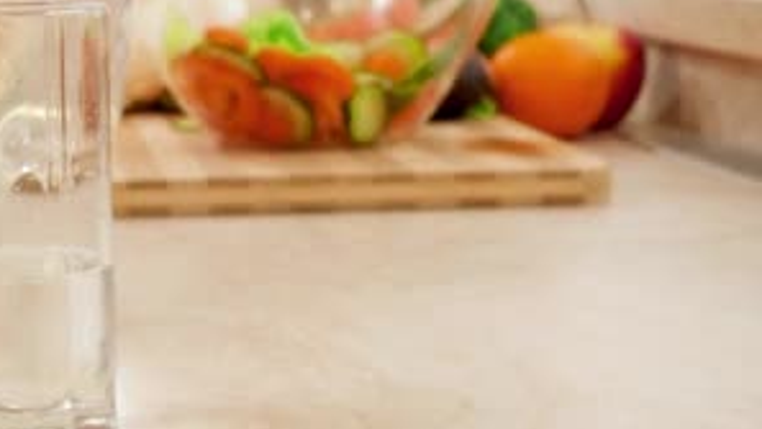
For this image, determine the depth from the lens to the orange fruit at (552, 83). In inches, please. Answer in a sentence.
Looking through the camera, the orange fruit at (552, 83) is about 65.5 in away.
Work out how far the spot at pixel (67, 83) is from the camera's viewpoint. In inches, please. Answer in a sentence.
The spot at pixel (67, 83) is at a depth of 41.9 in.
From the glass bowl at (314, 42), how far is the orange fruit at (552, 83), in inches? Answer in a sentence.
The real-world distance between the glass bowl at (314, 42) and the orange fruit at (552, 83) is approximately 5.4 in.
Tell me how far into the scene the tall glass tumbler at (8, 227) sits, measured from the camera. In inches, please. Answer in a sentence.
The depth of the tall glass tumbler at (8, 227) is 42.2 in.
